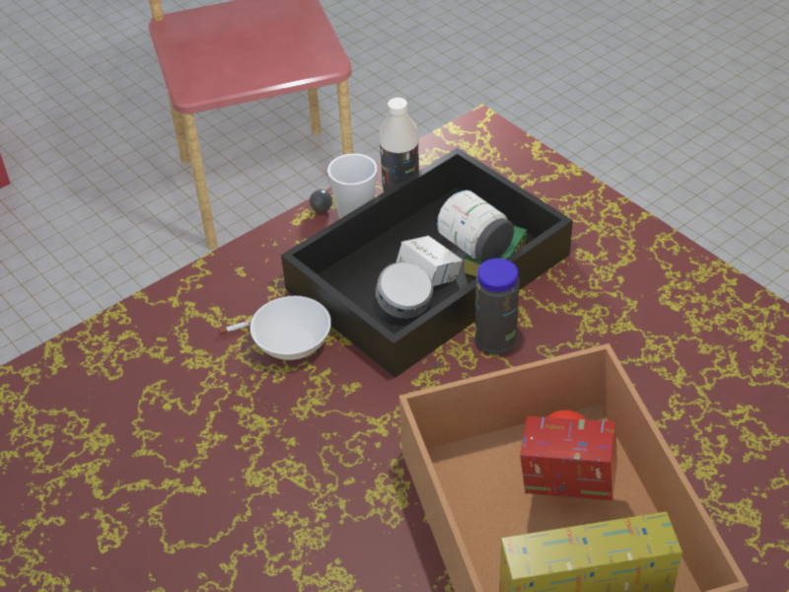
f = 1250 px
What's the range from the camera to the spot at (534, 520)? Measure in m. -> About 1.64m.
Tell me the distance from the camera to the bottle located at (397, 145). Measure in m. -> About 2.03m.
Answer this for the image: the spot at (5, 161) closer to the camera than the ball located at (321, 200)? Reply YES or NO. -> NO.
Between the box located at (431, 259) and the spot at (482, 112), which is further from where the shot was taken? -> The spot at (482, 112).
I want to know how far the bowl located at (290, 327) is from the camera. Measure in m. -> About 1.91m.
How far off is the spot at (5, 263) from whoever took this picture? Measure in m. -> About 3.22m.
